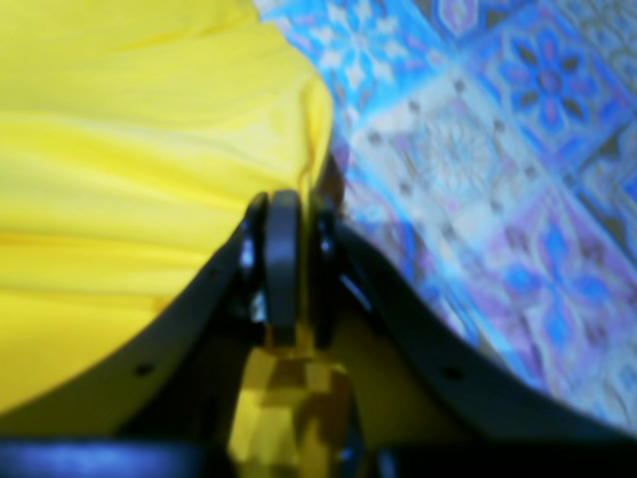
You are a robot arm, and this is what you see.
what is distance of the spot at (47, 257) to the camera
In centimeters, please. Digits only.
14.3
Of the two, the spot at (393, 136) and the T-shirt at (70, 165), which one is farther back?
spot at (393, 136)
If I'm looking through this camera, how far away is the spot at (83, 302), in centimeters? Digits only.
14.2
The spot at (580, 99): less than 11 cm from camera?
Nope
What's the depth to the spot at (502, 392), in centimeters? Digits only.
5.4
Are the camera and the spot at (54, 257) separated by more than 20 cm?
Nope
